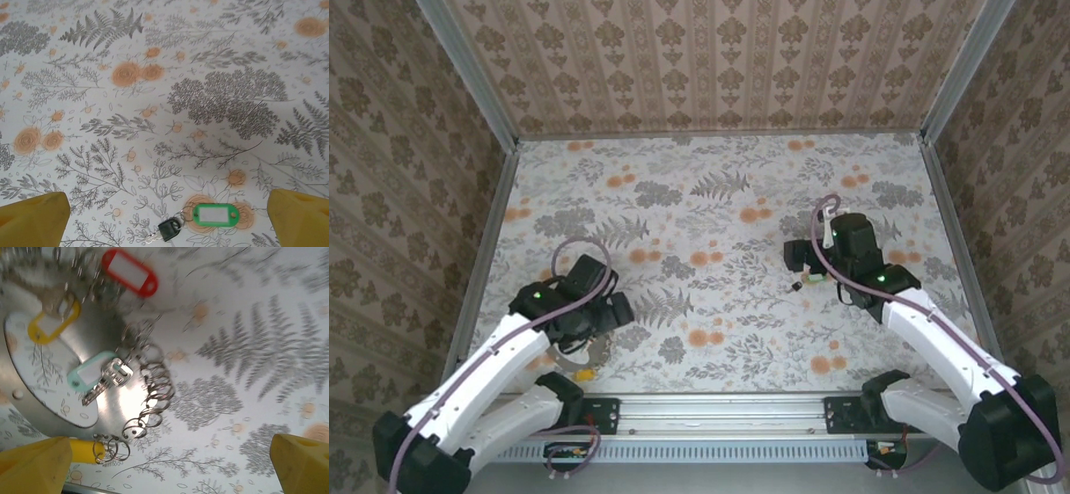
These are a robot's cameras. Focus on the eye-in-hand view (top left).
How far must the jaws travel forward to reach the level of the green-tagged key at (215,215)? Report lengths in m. 0.084 m.
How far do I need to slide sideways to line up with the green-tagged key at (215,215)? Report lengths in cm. Right by 5.3 cm.
